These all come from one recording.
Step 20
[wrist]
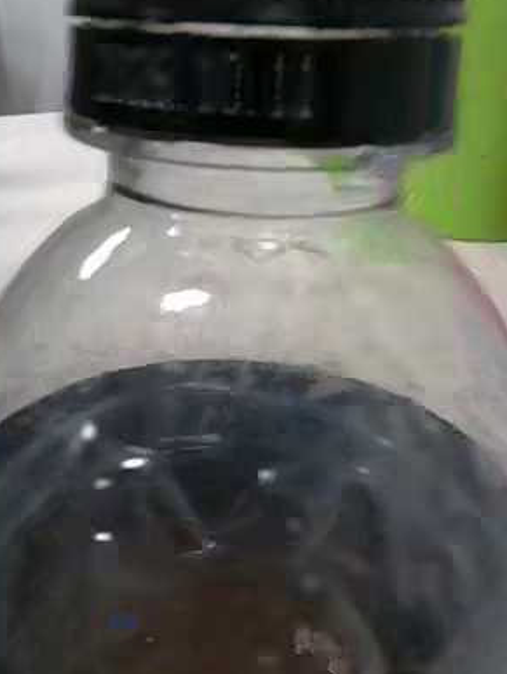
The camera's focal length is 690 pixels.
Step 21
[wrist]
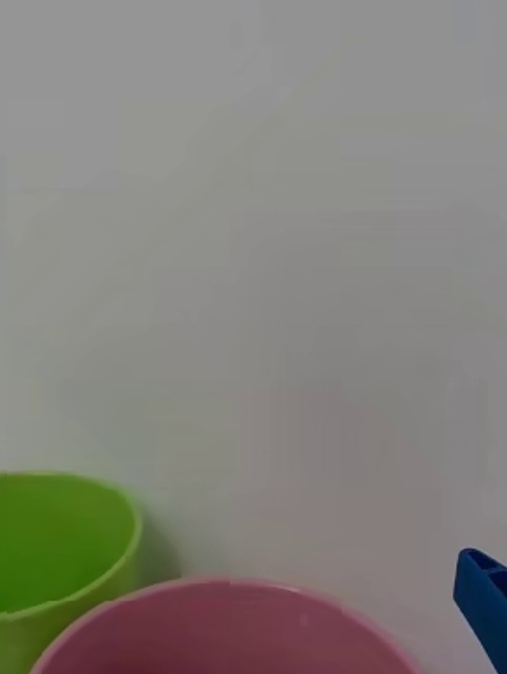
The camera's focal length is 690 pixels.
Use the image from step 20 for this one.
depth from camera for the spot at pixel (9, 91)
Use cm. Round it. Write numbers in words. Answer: one hundred ninety-six centimetres
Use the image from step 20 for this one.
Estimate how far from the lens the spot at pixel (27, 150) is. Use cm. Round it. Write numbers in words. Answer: seventy-seven centimetres
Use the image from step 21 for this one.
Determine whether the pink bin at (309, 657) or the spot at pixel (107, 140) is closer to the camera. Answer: the pink bin at (309, 657)
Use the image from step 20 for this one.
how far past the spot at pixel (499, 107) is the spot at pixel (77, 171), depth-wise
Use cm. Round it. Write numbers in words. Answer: nineteen centimetres
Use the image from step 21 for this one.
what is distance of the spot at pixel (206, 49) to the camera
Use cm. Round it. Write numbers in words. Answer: thirty-five centimetres
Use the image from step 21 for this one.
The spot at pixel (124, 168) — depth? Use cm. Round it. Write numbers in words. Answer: forty centimetres
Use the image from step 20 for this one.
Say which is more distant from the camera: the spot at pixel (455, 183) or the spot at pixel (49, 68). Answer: the spot at pixel (49, 68)
